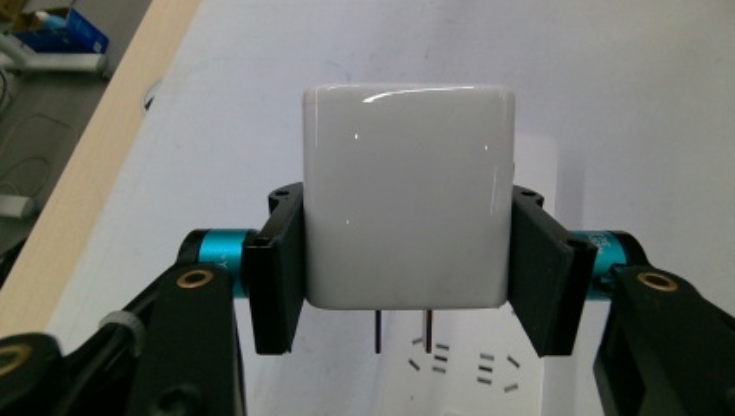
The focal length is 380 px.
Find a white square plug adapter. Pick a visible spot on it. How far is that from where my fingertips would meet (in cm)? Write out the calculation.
Where the fingertips would meet: at (399, 232), depth ≈ 11.4 cm
White square plug adapter: at (409, 143), depth ≈ 8.7 cm
Ahead = object depth - fingertip depth = 8.7 - 11.4 = -2.7 cm
Right of the fingertips ≈ 0.0 cm
Down from the fingertips ≈ -2.3 cm
Distance = √(ahead² + right² + down²) = √((-2.7)² + 0.0² + (-2.3)²) = 3.5 cm
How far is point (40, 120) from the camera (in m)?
1.469
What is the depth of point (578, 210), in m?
0.262
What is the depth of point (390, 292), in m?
0.091
